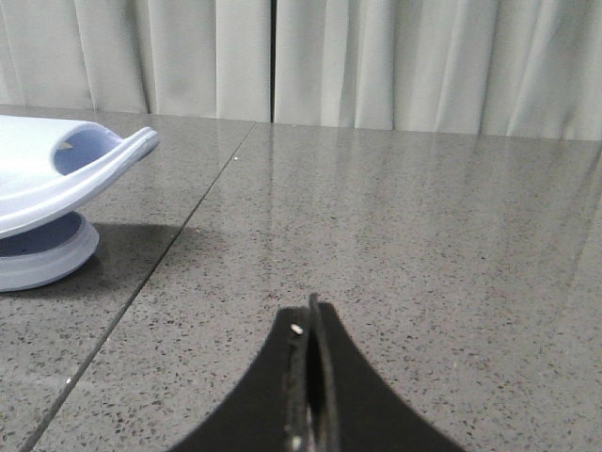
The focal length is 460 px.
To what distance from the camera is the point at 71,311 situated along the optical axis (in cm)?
27.1

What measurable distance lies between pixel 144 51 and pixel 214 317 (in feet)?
1.922

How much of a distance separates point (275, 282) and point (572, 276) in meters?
0.212

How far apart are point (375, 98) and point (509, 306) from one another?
1.549ft

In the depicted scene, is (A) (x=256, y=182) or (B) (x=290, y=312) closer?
(B) (x=290, y=312)

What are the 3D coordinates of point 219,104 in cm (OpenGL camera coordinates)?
(-12.7, 17.9, -74.8)

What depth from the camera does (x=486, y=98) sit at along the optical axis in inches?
27.71

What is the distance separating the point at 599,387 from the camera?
0.232 m

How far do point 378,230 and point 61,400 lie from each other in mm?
259

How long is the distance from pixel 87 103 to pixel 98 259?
52.5 centimetres

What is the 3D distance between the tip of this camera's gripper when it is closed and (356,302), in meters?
0.178

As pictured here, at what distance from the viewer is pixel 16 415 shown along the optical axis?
20.1cm

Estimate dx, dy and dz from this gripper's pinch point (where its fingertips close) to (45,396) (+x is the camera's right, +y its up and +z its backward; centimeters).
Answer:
(-11.7, -5.0, -9.5)

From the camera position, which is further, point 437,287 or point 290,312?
point 437,287

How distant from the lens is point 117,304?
0.913ft

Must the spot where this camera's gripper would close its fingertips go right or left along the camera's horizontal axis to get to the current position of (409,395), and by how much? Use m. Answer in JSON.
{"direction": "right", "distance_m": 0.050}

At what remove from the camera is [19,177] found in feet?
0.832

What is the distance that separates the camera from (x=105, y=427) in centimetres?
19.8

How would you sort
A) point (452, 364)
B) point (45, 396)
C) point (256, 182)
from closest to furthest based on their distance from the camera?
1. point (45, 396)
2. point (452, 364)
3. point (256, 182)

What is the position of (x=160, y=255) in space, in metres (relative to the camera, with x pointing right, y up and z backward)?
(-0.099, -0.029, -0.333)

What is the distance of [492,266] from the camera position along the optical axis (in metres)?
0.341

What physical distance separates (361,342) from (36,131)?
229mm

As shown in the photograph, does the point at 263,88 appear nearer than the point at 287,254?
No

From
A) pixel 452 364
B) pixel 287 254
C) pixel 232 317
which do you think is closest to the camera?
pixel 452 364

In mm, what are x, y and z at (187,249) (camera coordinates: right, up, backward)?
(-82, -25, -344)

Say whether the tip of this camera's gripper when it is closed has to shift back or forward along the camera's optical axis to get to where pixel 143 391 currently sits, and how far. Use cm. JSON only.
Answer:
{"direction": "forward", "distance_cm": 10.1}

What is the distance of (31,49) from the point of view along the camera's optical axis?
72.5cm
